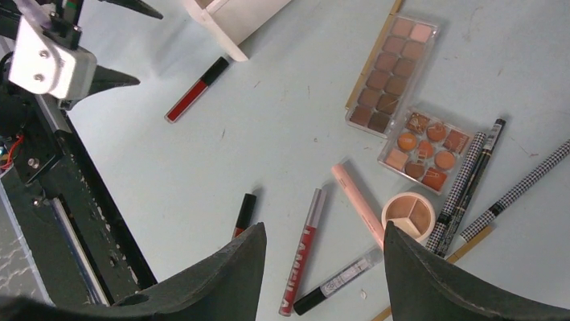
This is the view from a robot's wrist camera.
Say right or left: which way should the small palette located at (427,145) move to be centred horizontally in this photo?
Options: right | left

left

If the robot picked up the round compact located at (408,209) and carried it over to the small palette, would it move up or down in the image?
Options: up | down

up

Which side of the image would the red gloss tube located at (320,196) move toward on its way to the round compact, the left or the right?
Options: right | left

right

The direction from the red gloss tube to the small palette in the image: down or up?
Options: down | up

up

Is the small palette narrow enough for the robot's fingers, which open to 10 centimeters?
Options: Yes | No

Yes

